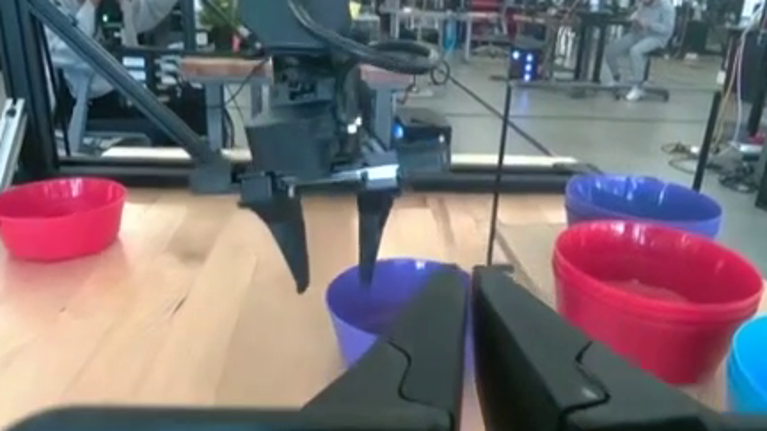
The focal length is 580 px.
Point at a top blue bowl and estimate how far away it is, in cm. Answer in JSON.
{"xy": [652, 199], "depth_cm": 51.4}
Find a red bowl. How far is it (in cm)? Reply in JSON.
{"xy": [61, 233], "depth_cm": 59.1}
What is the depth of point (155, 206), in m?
0.776
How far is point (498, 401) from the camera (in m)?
0.087
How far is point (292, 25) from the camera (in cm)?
31.6
